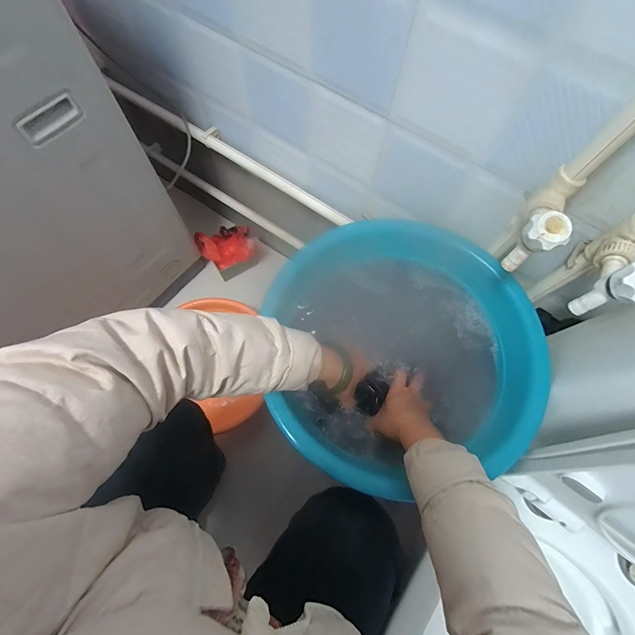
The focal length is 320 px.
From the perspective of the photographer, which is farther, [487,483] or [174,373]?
[487,483]

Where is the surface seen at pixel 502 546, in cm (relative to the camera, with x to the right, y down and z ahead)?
(15.5, 19.2, 27.0)

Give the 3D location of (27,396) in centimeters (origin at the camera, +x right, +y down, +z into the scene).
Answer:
(-17.6, 4.8, 19.6)

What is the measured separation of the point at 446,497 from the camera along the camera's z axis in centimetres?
31.4

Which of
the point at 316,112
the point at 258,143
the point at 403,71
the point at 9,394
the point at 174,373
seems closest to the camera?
the point at 9,394

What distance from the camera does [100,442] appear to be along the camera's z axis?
0.215m

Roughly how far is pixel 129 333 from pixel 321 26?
1.655 ft

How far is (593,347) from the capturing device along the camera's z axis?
0.412 metres

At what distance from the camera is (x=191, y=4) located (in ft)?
1.814

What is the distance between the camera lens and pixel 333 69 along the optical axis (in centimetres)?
50.4

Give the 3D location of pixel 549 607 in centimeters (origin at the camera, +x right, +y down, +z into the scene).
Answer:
(16.6, 20.7, 23.0)

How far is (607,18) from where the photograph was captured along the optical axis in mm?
292

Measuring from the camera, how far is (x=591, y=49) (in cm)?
31.2

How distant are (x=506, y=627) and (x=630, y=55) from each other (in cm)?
49.0

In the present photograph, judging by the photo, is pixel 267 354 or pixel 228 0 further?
pixel 228 0

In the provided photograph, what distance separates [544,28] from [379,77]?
20.9 cm

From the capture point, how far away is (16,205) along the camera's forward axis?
1.780 ft

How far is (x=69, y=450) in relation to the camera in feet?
0.649

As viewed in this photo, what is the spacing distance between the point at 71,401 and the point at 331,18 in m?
0.558

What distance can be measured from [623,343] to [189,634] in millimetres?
480

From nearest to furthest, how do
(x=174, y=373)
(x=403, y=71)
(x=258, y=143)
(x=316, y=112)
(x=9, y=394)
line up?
(x=9, y=394) → (x=174, y=373) → (x=403, y=71) → (x=316, y=112) → (x=258, y=143)

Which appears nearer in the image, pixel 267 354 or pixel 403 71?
pixel 267 354

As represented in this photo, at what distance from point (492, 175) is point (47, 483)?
1.890ft
